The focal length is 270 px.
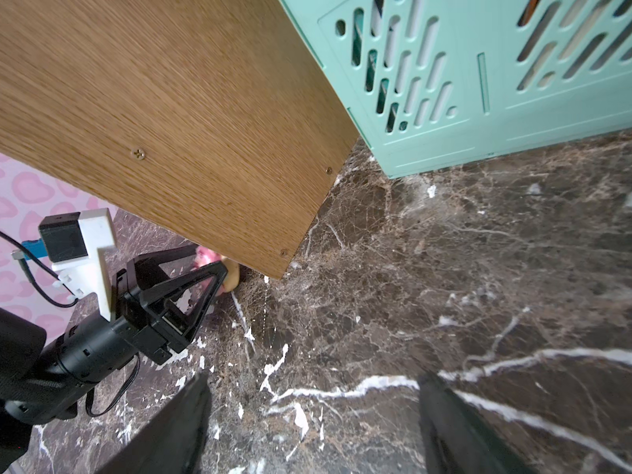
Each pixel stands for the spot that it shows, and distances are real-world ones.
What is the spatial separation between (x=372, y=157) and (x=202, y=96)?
0.171 m

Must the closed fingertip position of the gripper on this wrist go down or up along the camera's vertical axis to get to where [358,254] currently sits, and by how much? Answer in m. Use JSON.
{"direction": "up", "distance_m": 0.036}

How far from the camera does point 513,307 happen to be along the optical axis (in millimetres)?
169

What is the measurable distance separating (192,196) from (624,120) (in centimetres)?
28.0

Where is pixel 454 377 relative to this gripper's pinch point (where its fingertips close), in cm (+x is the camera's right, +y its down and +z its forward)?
(9.0, 3.4, 7.8)

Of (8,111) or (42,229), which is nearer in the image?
(8,111)

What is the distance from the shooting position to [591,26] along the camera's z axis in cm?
12.7

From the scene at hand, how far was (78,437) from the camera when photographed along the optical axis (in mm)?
404

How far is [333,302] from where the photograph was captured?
242mm

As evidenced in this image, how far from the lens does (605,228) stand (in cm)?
15.9

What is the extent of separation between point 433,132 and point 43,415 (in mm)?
396

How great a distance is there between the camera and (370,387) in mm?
198

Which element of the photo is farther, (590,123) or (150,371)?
(150,371)

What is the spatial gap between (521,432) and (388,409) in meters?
0.074

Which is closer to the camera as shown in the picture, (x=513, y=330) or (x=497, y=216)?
(x=513, y=330)

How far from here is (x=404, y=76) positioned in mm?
166

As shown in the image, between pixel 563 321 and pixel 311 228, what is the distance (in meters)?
0.207

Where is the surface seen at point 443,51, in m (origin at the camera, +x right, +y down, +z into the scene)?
(0.071, -0.096, 0.149)

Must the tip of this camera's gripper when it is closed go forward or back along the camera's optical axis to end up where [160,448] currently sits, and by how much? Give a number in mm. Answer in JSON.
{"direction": "back", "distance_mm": 31}

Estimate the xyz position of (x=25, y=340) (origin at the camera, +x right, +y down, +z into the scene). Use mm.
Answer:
(-237, 78, 212)

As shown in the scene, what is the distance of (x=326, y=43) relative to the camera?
153mm

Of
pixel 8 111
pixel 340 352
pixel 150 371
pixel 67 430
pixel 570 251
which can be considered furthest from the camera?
pixel 67 430

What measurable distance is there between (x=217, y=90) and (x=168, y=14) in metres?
0.043

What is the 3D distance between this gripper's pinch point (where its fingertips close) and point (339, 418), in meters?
0.134

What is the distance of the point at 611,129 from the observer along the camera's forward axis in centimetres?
17.2

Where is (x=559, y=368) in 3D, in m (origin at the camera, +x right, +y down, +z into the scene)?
(0.134, 0.068, 0.148)

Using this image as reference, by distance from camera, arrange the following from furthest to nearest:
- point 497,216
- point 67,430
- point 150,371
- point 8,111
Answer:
point 67,430 > point 150,371 > point 497,216 > point 8,111
